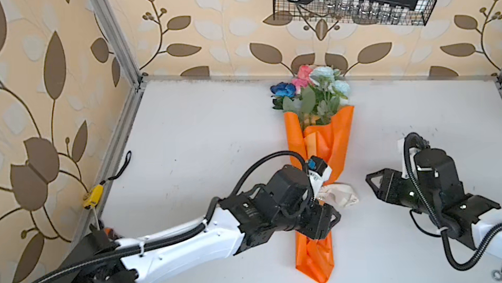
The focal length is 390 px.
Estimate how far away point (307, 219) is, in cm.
71.0
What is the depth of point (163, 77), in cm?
124.6
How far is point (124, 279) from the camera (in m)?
0.434
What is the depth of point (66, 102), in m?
0.925
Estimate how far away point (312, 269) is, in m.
0.836
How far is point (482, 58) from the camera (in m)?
1.206
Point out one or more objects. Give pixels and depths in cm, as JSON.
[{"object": "yellow tape measure", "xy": [93, 199], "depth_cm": 97.5}]
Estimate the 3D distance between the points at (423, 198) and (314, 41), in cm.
64.8
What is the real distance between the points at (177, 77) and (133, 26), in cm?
20.9
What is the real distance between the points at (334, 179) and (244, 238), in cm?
41.4
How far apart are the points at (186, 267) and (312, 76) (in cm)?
74.1
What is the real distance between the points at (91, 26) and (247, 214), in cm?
77.2
